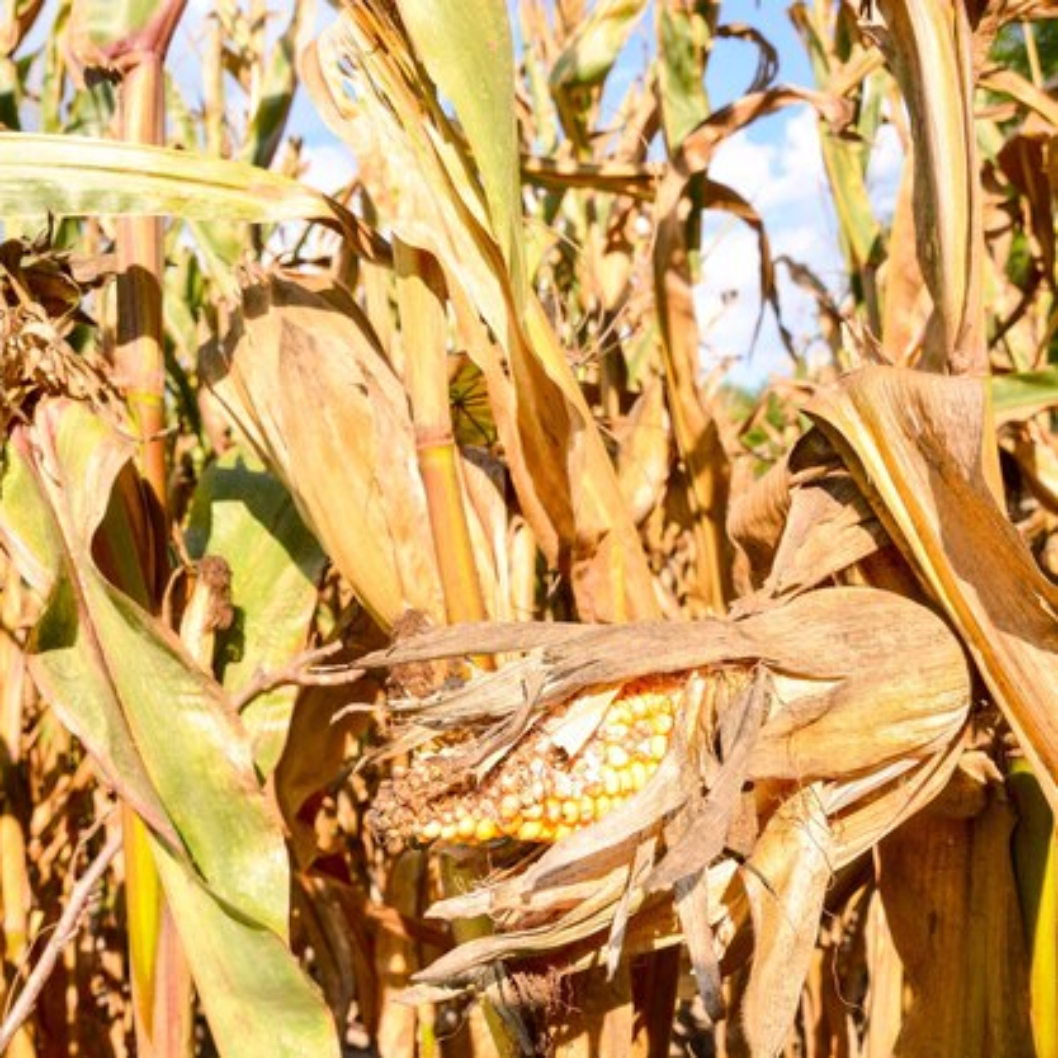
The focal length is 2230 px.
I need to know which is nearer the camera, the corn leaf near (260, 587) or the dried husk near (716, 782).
dried husk
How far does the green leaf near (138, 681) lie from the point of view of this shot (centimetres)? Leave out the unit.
89
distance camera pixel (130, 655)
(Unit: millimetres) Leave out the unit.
892
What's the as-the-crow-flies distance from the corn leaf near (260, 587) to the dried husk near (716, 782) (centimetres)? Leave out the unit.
31
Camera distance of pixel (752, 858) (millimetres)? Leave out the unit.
835
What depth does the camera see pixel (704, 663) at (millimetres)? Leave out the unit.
805
